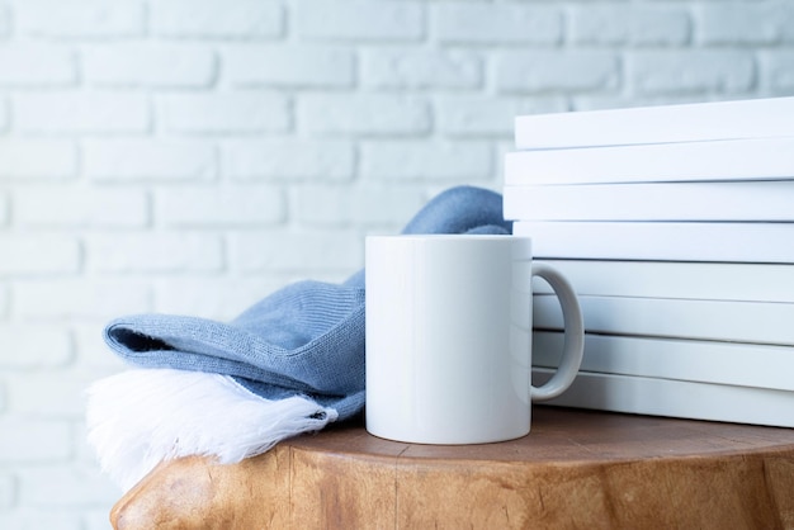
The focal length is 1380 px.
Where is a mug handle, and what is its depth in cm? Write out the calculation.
Location: (570, 335)
Edge pixels: (561, 393), (562, 275)
Size in the image = √((562 − 561)² + (393 − 275)²) = 118 px
Actual size ≈ 5.8 cm
Distance from the camera = focal length × actual size / size in the image = 1380 × 5.8 / 118 = 67.8 cm
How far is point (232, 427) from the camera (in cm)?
63.2
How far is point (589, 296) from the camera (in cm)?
71.7
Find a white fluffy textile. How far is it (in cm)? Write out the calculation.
Location: (188, 420)
Edge pixels: (89, 422), (335, 415)
Size in the image = √((335 − 89)² + (422 − 415)²) = 246 px
Actual size ≈ 11.7 cm
Distance from the camera = focal length × actual size / size in the image = 1380 × 11.7 / 246 = 65.6 cm
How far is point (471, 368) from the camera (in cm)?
63.7
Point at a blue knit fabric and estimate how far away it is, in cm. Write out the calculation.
Location: (296, 323)
Edge pixels: (140, 365), (509, 232)
Size in the image = √((509 − 140)² + (365 − 232)²) = 392 px
Actual size ≈ 19.6 cm
Distance from the camera = focal length × actual size / size in the image = 1380 × 19.6 / 392 = 69.0 cm
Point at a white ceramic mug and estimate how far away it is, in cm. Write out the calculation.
Location: (457, 336)
Edge pixels: (452, 443), (462, 235)
Size in the image = √((462 − 452)² + (443 − 235)²) = 208 px
Actual size ≈ 9.6 cm
Distance from the camera = focal length × actual size / size in the image = 1380 × 9.6 / 208 = 63.7 cm
